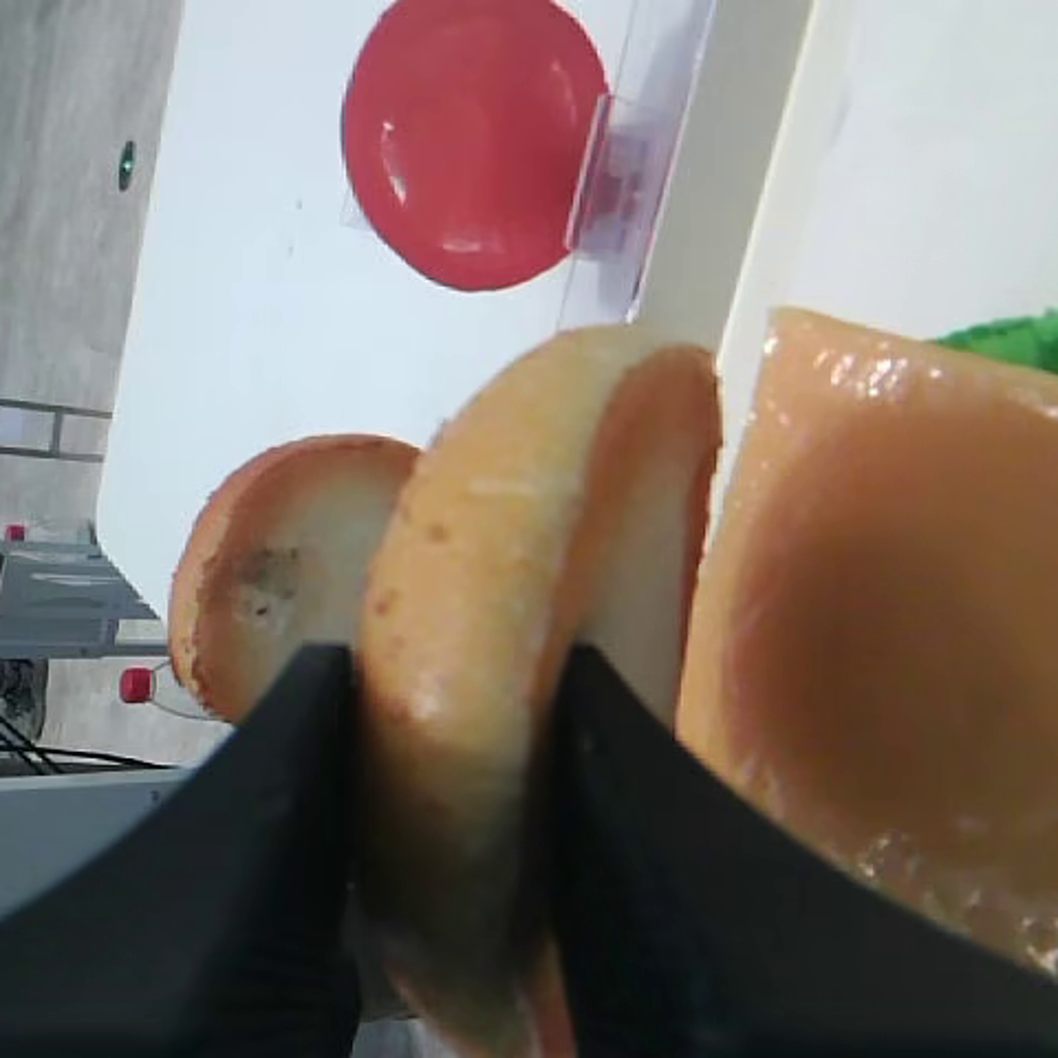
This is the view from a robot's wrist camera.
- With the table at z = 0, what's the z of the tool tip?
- The drop is 0.141 metres.
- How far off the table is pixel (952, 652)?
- Its height is 0.062 metres.
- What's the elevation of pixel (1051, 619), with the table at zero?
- It's 0.061 metres up.
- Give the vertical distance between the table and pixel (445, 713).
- Its height is 0.154 metres.
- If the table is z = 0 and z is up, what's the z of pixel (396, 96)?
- Its height is 0.076 metres.
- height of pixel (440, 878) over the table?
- It's 0.152 metres up.
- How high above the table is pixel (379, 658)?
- Its height is 0.157 metres.
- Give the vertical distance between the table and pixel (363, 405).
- It's 0.000 metres up.
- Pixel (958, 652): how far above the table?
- Its height is 0.062 metres.
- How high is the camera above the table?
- The camera is at 0.213 metres.
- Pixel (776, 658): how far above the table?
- Its height is 0.064 metres.
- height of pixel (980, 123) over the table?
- It's 0.000 metres up.
